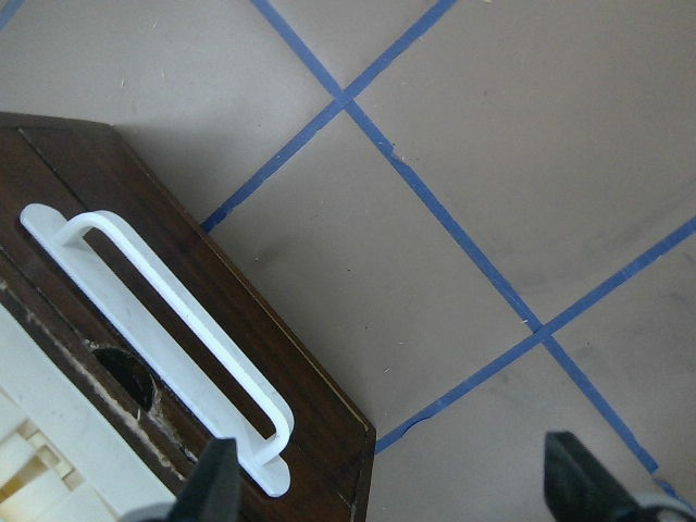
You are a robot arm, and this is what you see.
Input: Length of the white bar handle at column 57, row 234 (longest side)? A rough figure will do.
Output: 6 inches
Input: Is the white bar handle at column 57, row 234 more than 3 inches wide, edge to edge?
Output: no
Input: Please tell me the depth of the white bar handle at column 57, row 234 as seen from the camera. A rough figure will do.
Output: 10 inches
